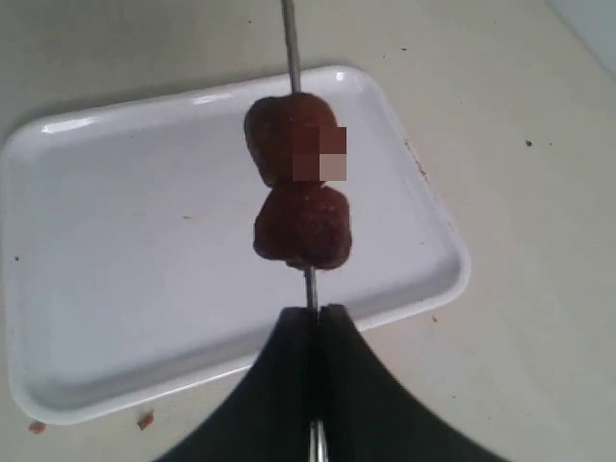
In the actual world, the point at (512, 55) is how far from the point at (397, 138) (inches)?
5.5 inches
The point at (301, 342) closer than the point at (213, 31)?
Yes
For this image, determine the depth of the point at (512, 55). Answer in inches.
15.3 inches
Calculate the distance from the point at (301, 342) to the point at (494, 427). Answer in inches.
8.1 inches
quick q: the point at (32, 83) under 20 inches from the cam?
Yes
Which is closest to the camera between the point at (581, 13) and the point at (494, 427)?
The point at (494, 427)
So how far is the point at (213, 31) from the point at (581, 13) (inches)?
11.9 inches
